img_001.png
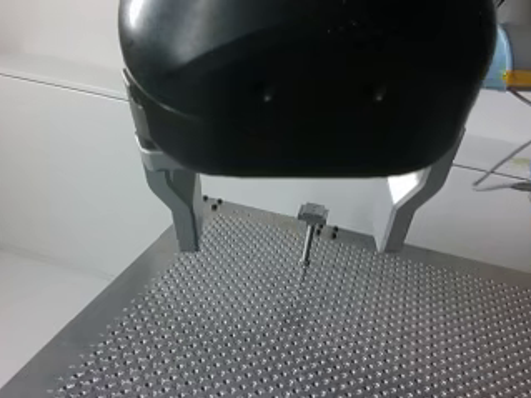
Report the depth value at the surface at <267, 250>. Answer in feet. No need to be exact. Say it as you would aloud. Three feet.
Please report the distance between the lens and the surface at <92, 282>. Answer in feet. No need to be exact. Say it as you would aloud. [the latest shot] Six feet.
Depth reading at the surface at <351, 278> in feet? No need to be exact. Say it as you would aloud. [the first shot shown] Three feet.
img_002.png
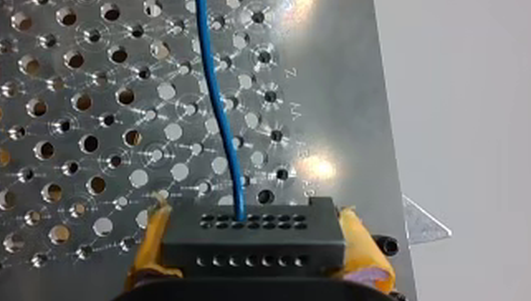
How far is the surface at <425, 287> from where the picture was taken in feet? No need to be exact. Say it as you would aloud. One foot.
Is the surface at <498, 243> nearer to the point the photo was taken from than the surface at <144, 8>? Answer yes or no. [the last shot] No.
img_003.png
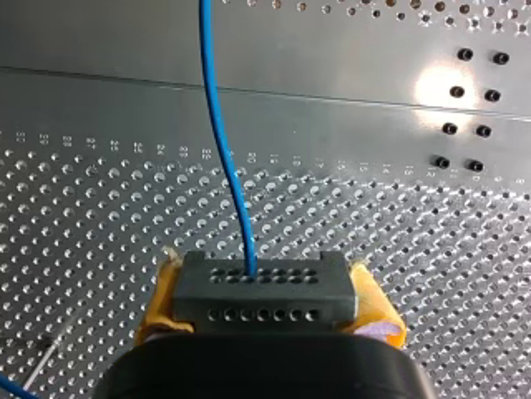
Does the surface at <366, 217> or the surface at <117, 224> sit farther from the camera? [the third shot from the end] The surface at <117, 224>.
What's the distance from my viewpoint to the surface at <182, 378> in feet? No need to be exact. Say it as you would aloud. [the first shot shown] Two feet.
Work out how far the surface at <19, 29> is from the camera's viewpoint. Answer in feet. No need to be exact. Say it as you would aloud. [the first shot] Six feet.
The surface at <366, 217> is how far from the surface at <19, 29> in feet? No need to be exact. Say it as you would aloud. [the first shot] Four feet.
